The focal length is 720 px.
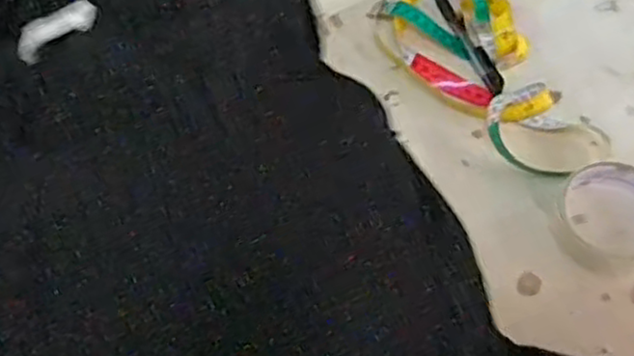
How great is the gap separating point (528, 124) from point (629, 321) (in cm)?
17.4

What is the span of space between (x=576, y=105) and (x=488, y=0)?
12.7 centimetres

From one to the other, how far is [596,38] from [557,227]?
208 mm

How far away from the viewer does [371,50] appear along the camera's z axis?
61.1 centimetres

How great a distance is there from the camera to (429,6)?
0.647 meters

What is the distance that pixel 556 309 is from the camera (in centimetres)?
48.8

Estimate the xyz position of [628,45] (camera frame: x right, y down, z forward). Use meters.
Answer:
(0.270, -0.114, 0.620)

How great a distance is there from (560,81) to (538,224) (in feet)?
0.467

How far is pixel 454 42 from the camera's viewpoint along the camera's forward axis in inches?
24.02

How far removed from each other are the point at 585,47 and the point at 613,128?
90 millimetres

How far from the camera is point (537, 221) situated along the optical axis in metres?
0.522

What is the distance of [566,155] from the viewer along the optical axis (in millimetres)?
553

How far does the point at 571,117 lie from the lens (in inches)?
22.92

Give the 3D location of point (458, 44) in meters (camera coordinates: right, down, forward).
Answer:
(0.121, -0.112, 0.610)

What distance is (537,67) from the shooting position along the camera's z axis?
2.003ft

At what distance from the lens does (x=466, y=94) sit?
58.5cm

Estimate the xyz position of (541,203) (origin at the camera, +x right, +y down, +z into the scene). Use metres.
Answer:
(0.167, 0.019, 0.529)
